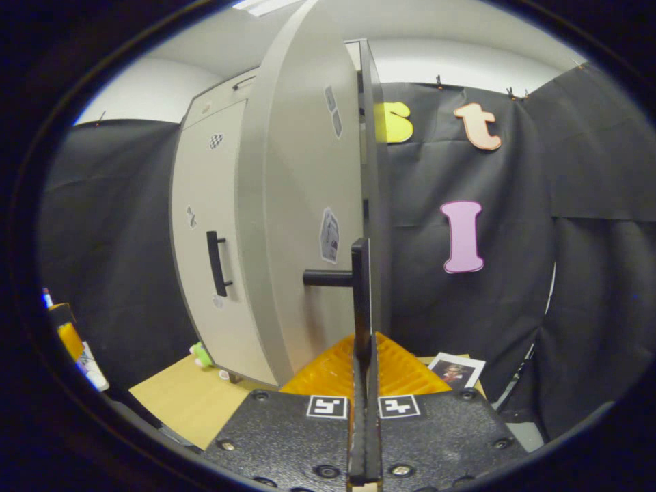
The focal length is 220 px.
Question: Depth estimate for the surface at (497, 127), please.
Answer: about 60.2 centimetres

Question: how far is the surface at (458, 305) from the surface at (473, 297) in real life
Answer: about 7.3 centimetres

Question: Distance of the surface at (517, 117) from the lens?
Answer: about 54.6 centimetres

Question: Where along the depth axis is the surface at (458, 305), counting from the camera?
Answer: about 74.5 centimetres

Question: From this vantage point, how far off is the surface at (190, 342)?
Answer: about 99.9 centimetres

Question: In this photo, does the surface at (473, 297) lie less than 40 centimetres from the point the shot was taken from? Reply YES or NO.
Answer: NO

